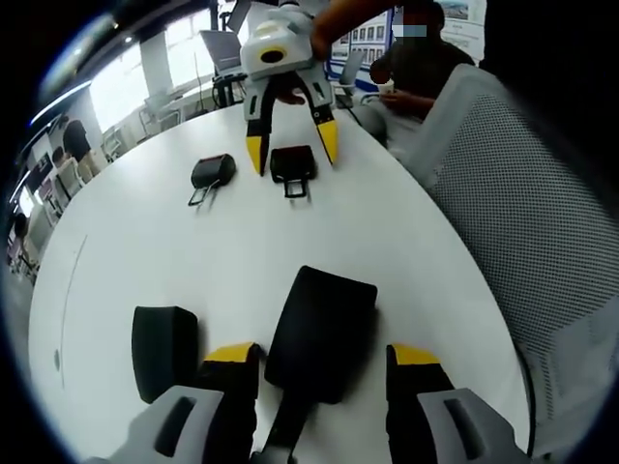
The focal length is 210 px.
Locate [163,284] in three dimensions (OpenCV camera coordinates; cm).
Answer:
(-14.1, 3.3, 14.5)

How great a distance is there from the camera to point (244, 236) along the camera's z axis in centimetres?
17.4

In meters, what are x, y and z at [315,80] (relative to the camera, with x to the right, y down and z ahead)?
(-0.004, -0.194, 0.178)

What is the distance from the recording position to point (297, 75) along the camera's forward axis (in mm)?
178

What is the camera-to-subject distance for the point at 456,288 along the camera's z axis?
0.459ft

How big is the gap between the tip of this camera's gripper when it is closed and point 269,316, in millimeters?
43

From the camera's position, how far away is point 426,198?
202mm

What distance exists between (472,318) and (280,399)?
0.15m

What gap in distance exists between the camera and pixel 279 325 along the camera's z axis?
105mm

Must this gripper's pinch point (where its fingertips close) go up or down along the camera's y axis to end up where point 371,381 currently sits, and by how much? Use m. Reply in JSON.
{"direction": "down", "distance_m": 0.026}

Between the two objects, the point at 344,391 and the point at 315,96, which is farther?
the point at 315,96

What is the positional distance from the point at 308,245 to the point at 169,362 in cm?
13.7

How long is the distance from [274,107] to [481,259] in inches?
20.18

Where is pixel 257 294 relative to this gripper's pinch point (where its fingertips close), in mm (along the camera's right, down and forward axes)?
(-48, -25, 27)

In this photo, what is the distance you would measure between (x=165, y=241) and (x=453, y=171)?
0.34 metres

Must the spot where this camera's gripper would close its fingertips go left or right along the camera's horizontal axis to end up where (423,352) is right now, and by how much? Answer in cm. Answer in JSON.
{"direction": "right", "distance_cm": 4.9}

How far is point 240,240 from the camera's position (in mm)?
171

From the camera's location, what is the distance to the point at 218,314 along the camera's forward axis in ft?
0.43

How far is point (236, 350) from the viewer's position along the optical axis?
92 millimetres

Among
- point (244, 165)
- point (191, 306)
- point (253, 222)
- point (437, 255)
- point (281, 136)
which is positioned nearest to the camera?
point (191, 306)

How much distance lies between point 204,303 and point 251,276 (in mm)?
45

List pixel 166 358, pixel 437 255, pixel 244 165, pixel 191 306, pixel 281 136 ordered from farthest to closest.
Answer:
pixel 281 136 > pixel 244 165 > pixel 437 255 > pixel 191 306 > pixel 166 358

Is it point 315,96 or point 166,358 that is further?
point 315,96

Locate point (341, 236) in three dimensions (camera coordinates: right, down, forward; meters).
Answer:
(0.019, -0.010, 0.172)

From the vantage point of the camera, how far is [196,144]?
1.018 ft

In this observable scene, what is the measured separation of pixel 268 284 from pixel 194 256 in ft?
0.26
